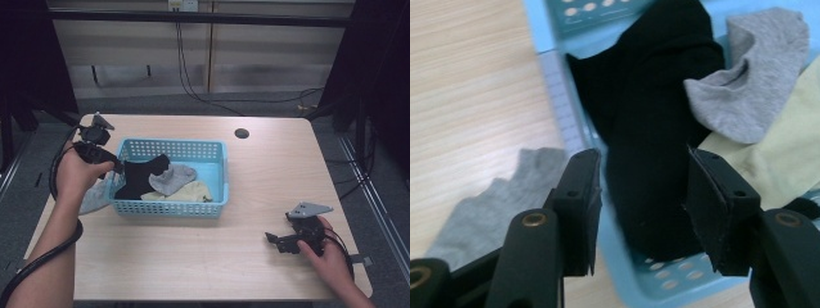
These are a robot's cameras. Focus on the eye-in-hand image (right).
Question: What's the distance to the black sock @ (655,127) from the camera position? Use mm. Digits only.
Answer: 220

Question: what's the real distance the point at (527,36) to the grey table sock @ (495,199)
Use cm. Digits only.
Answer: 13.3

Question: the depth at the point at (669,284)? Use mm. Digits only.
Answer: 153

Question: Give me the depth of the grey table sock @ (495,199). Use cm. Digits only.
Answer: 20.4

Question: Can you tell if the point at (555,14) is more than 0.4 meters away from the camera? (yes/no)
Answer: No

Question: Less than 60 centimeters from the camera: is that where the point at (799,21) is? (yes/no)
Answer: Yes

